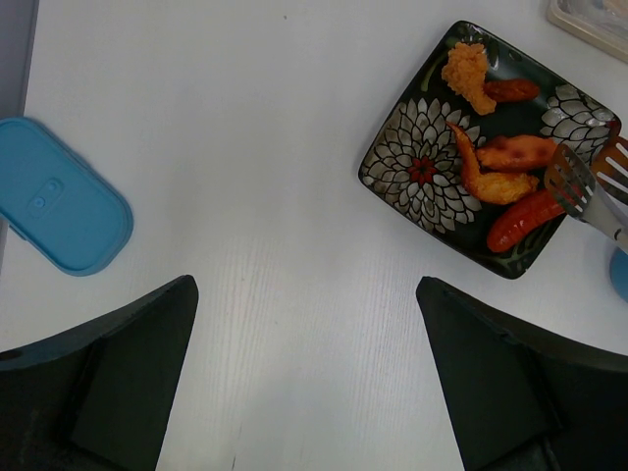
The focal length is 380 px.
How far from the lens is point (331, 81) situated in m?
0.394

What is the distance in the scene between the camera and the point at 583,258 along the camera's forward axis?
0.386m

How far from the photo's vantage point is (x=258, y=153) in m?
0.397

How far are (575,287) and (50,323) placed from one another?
1.813 feet

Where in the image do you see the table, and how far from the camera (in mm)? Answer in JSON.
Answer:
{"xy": [295, 245], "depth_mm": 397}

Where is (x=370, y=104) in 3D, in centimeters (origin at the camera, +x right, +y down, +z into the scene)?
(5.6, -13.8, 39.2)

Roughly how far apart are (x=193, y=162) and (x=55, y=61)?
0.187m

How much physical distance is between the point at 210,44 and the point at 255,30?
50 mm

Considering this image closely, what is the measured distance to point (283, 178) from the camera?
397 millimetres

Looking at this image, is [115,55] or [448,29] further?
[115,55]

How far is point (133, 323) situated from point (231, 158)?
32.1 centimetres

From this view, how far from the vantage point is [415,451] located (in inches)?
15.50

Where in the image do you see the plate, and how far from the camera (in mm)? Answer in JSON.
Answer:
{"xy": [413, 167], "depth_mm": 381}

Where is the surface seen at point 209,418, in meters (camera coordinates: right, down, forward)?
(-0.112, 0.190, 0.401)

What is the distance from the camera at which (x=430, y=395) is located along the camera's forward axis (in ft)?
1.289

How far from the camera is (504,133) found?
37.6 centimetres

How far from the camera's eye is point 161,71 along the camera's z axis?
0.401 m

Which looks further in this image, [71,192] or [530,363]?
[71,192]

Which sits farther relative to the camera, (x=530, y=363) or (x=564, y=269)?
(x=564, y=269)
